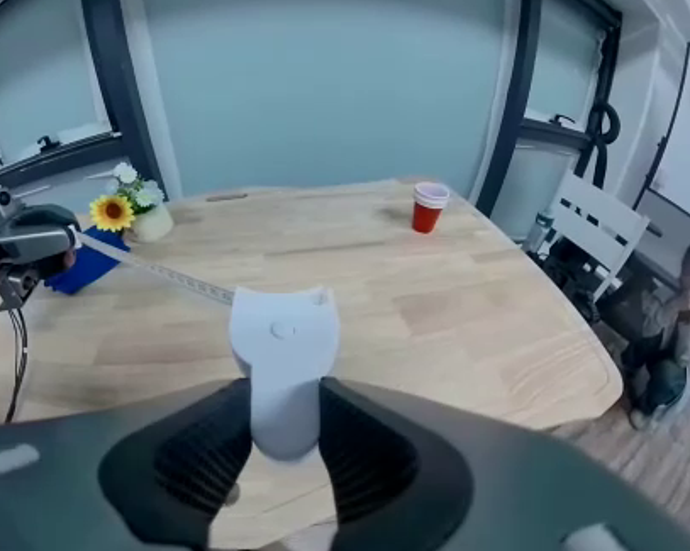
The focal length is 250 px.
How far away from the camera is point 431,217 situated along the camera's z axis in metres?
0.561

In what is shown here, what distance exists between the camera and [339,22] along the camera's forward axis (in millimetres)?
680

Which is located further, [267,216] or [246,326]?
[267,216]

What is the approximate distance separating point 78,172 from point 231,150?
0.711 m

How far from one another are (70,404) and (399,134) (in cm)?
135.0

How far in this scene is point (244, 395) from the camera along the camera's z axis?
101 millimetres

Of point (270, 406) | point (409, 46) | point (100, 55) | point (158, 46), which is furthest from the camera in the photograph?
point (409, 46)

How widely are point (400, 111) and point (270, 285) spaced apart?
989mm

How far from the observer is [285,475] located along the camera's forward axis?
24.4 cm

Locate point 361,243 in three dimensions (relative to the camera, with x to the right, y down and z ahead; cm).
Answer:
(3.7, -6.8, 54.9)

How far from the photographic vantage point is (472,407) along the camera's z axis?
1.064ft

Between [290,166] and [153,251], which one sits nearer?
[153,251]

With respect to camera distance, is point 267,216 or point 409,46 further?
point 409,46

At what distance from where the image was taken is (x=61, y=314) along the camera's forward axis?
303 millimetres

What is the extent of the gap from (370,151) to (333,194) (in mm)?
526

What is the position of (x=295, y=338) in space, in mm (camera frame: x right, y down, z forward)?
(-23, 31, 121)

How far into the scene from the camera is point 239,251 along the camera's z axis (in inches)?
19.36

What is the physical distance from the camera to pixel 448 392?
338mm

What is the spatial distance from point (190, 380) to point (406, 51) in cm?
124.4

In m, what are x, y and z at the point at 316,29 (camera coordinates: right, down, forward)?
(-0.054, -0.868, 0.677)

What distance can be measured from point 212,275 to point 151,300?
124 millimetres

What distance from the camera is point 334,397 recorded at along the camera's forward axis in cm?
10.1

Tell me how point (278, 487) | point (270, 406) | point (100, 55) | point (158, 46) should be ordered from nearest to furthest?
point (270, 406) → point (278, 487) → point (100, 55) → point (158, 46)
